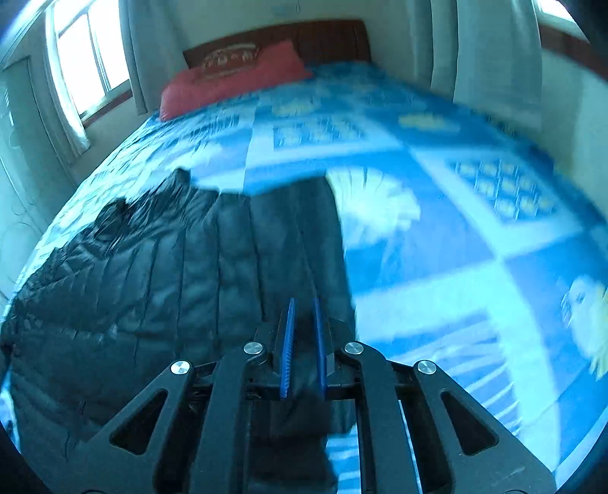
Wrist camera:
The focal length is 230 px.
- Is the surface at (219, 303) in front of the surface at (293, 160), as seen from the camera? Yes or no?
- yes
- Along the viewing direction, how far away is the surface at (233, 325)? (Unit: cm) Tell me briefly.
- Somewhere near 15.6 centimetres.
- How do the surface at (447, 125) and the surface at (486, 159) compare, which is closer to the camera? Tell me briefly.
- The surface at (486, 159), by the look of it.
